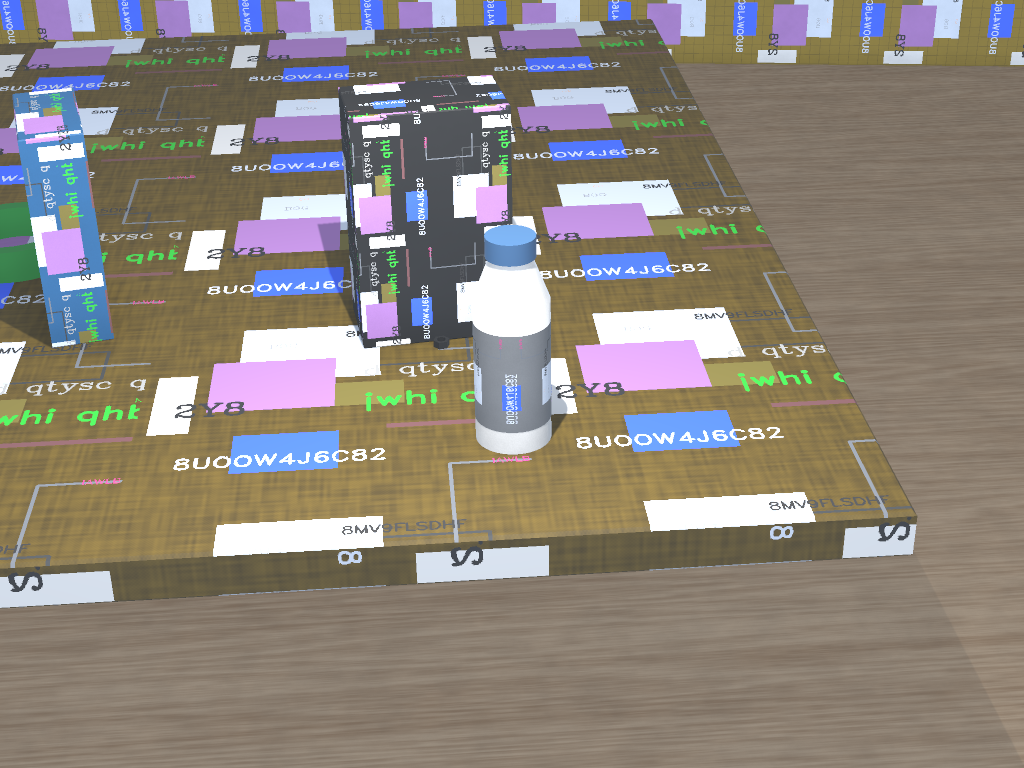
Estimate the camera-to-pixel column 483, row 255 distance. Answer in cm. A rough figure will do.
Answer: About 109 centimetres from the camera.
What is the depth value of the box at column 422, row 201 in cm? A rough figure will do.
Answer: It's about 107 centimetres away.
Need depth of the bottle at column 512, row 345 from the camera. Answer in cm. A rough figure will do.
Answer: 95 centimetres or so.
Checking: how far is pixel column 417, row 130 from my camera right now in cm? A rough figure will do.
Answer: Somewhere near 104 centimetres.
